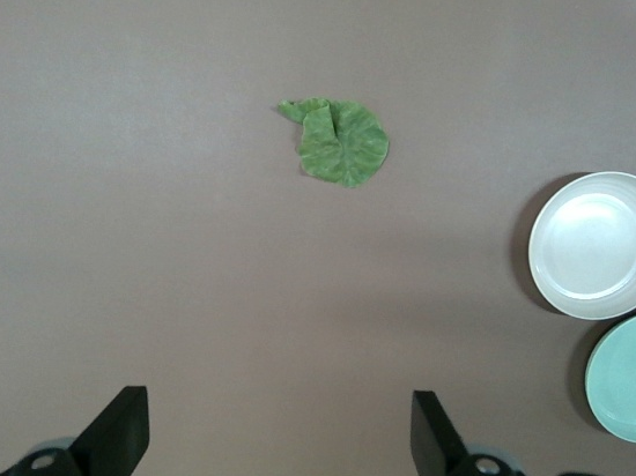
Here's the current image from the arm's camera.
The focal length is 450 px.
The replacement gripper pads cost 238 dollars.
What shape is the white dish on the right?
The white dish is round.

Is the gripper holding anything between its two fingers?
No, there is nothing between the gripper's fingers.

the depth at the lettuce at column 334, row 144? No need to be exact.
58cm

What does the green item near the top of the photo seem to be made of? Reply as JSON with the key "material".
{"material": "leaf, or a leaf-like imitation"}

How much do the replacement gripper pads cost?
The replacement gripper pads cost 238 dollars.

